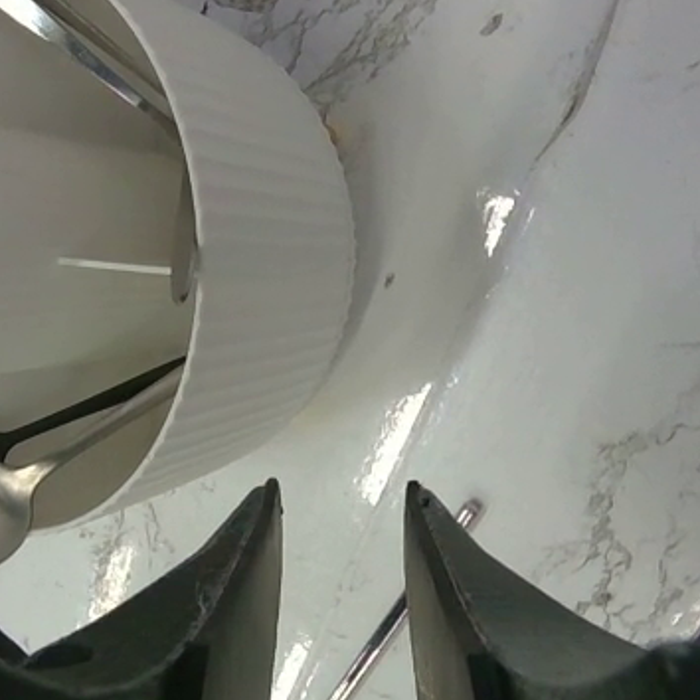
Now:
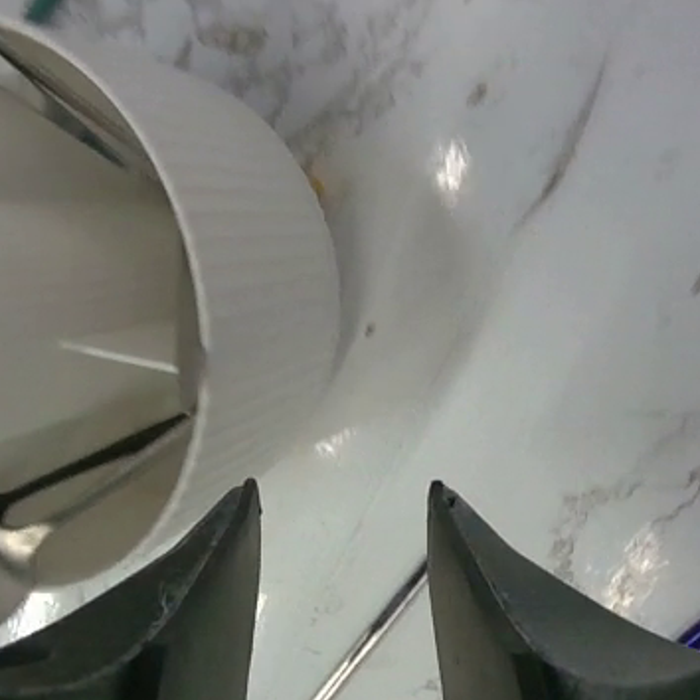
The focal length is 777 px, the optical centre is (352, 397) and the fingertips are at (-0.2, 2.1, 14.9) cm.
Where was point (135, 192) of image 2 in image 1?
[149, 142]
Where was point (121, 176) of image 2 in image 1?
[135, 122]
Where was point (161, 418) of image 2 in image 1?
[162, 361]
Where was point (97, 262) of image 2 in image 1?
[99, 192]
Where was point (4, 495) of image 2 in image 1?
[7, 434]
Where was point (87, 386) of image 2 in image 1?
[89, 326]
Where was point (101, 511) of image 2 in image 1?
[99, 451]
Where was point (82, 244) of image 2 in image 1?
[84, 173]
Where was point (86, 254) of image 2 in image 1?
[87, 183]
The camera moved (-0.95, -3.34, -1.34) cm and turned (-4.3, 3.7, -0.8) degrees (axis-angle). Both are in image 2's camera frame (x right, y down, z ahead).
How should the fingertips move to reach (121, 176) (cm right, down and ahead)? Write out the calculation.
Same point in image 1: (135, 122)
Lens distortion: small
Corrected for the turn = (135, 122) rotated by (4.3, -3.7, 0.8) degrees = (77, 44)
Disparity in y = 44 - 176 = -132 px
Pixels from centre = 44 - 397 = -353 px
Depth = (focal length · move down - pixels from centre · move ahead) / disparity = (777 · (-3.34) - (-353) · (-1.34)) / (-132) = (-2595.18 - 473.02) / (-132) = -3068.2 / (-132) = 23.2 cm
Right of the camera = (x - centre x) · depth / focal length = (121 - 352) · 23.2 / 777 = -6.9 cm
Down from the camera = (y - centre y) · depth / focal length = (176 - 397) · 23.2 / 777 = -6.6 cm
From the fingertips = (right, down, depth) - fingertips = (-6.9, -6.6, 23.2) - (-0.2, 2.1, 14.9) = (-6.7, -8.7, 8.3) cm
Would closing now pinch that exact spot? no
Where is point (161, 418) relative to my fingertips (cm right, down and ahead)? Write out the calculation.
Same point in image 1: (162, 361)
Lens distortion: small
Corrected for the turn = (162, 361) rotated by (4.3, -3.7, 0.8) degrees = (107, 298)
Disparity in y = 298 - 418 = -120 px
Pixels from centre = 298 - 397 = -99 px
Depth = (focal length · move down - pixels from centre · move ahead) / disparity = (777 · (-3.34) - (-99) · (-1.34)) / (-120) = (-2595.18 - 132.66) / (-120) = -2727.84 / (-120) = 22.7 cm
Right of the camera = (x - centre x) · depth / focal length = (161 - 352) · 22.7 / 777 = -5.6 cm
Down from the camera = (y - centre y) · depth / focal length = (418 - 397) · 22.7 / 777 = 0.6 cm
From the fingertips = (right, down, depth) - fingertips = (-5.6, 0.6, 22.7) - (-0.2, 2.1, 14.9) = (-5.4, -1.5, 7.8) cm
Would closing now pinch that exact spot? no
